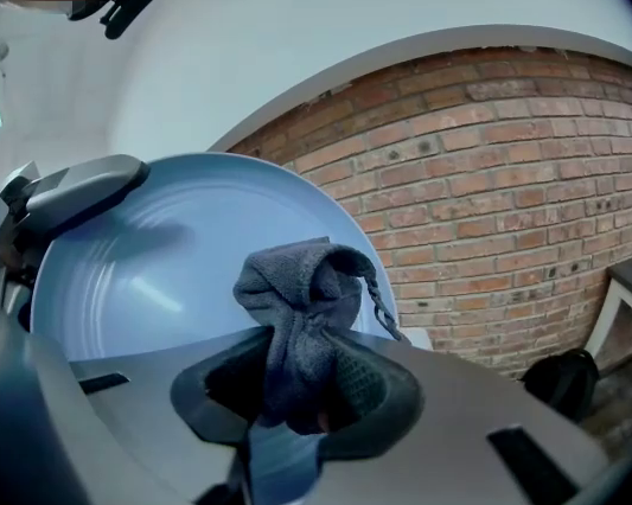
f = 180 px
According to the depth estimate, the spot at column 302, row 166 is 58 cm from the camera.
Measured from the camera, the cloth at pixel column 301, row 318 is 10 cm away.
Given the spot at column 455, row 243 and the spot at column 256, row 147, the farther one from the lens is the spot at column 256, row 147.
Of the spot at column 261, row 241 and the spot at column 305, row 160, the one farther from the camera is the spot at column 305, row 160.
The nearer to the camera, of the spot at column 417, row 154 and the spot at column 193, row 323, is the spot at column 193, row 323.
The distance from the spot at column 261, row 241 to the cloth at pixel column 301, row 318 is 9 cm.
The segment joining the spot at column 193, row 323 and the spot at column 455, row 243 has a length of 63 cm.
